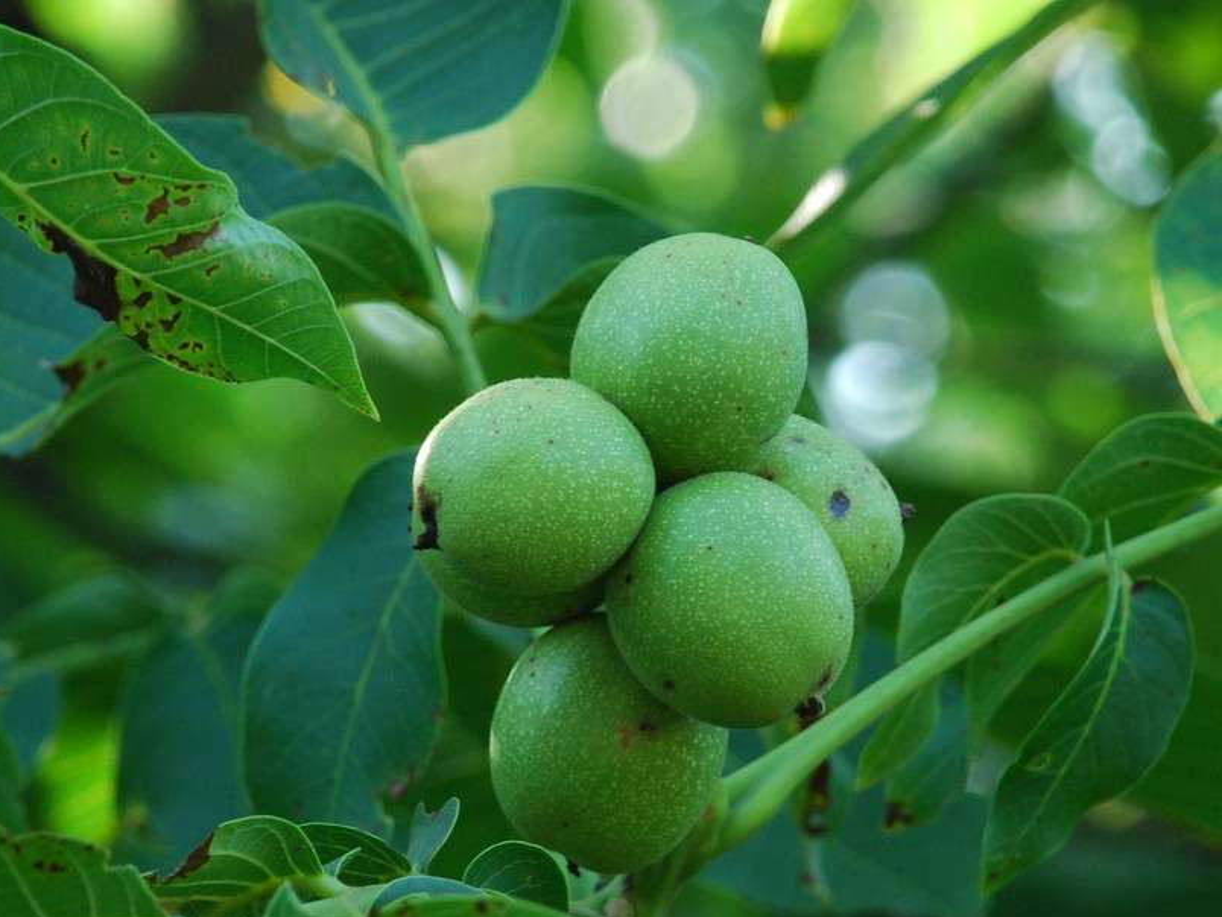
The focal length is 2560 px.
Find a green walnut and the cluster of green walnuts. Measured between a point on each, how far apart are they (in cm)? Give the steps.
Green walnut: pixel (596, 755), depth ≈ 47.6 cm
Cluster of green walnuts: pixel (652, 548), depth ≈ 47.1 cm
Offset across the image ≈ 4.0 cm
Depth offset = 47.6 - 47.1 = 0.5 cm
Total distance = sqrt(offset across the image^2 + depth offset^2) = sqrt(4.0^2 + 0.5^2) = 4.0 cm
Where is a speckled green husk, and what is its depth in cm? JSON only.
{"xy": [733, 602], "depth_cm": 45.6}
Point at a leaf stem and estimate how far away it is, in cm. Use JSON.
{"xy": [432, 265], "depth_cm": 57.1}
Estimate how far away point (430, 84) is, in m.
0.616
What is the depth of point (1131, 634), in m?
0.525
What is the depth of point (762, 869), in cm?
68.6
